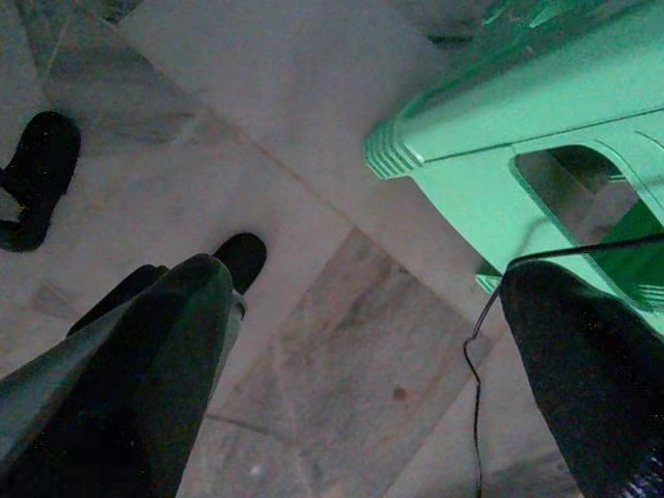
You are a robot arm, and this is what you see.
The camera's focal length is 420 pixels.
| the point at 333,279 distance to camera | 68 cm |
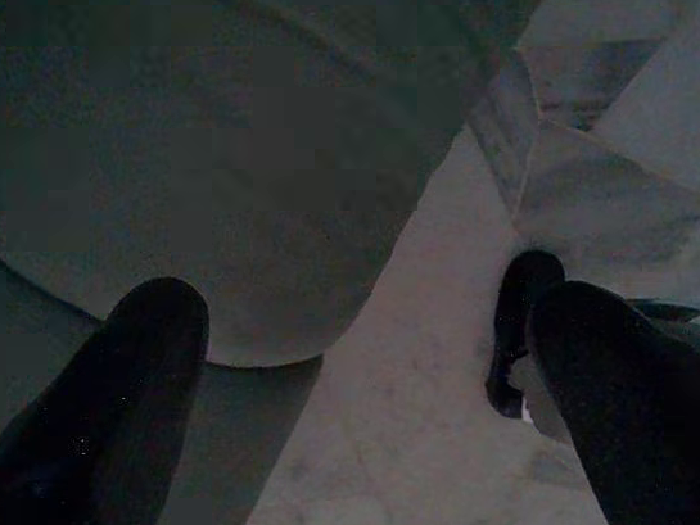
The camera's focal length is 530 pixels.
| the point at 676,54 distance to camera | 60 cm |
